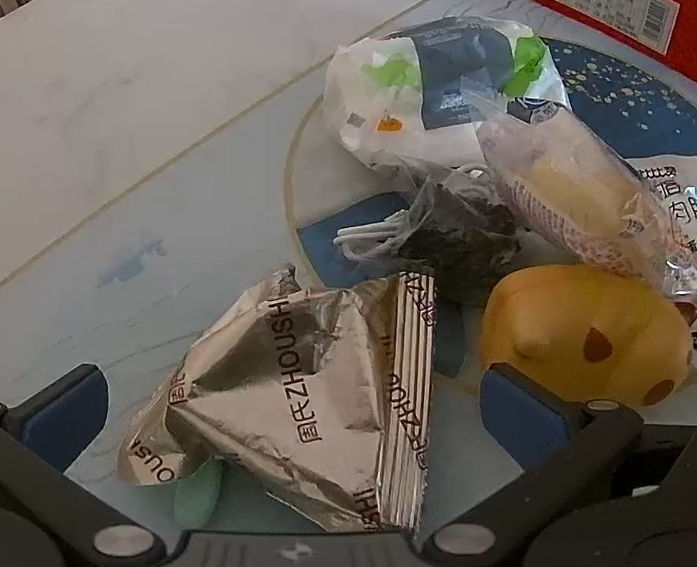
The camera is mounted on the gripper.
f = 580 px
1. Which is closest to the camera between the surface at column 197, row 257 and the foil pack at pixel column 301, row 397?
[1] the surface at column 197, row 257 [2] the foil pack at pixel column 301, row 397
2
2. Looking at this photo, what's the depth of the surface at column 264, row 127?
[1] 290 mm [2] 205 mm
1
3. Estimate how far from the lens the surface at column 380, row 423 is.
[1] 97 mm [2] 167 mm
2
